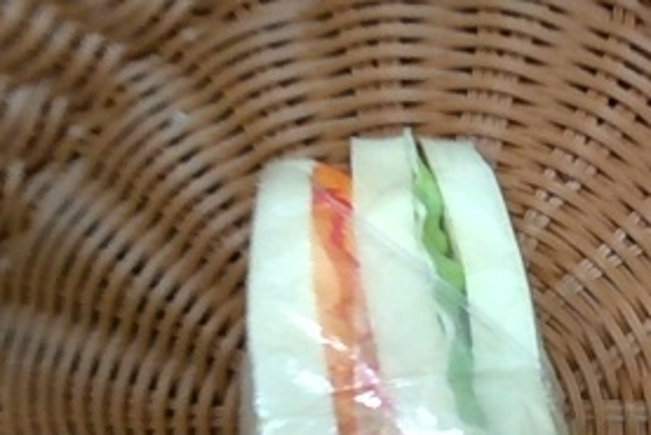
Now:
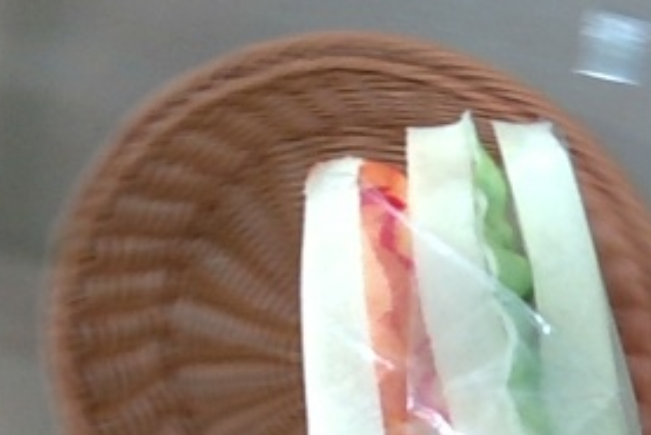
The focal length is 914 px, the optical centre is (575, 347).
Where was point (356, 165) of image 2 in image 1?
moved
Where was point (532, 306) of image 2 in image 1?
moved
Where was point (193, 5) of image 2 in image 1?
out of view
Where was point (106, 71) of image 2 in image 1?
out of view
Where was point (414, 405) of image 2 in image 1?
moved
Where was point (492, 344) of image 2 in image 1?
moved
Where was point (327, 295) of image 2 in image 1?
moved
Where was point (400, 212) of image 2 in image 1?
moved
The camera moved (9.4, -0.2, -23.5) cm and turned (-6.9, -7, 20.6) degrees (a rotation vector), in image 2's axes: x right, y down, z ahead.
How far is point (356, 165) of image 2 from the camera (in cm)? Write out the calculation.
Match in image 1: it moved, so can't triangulate
Depth ≈ 14.5 cm
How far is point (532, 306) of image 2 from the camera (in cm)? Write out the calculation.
Match in image 1: it moved, so can't triangulate
Depth ≈ 13.4 cm
